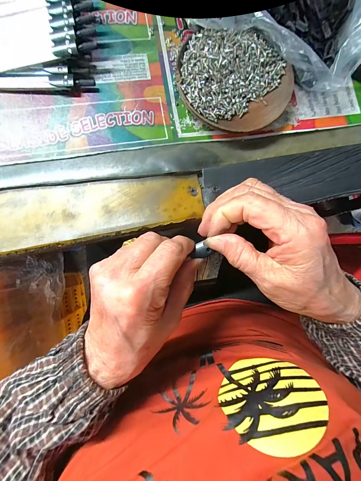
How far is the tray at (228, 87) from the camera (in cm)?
21.4
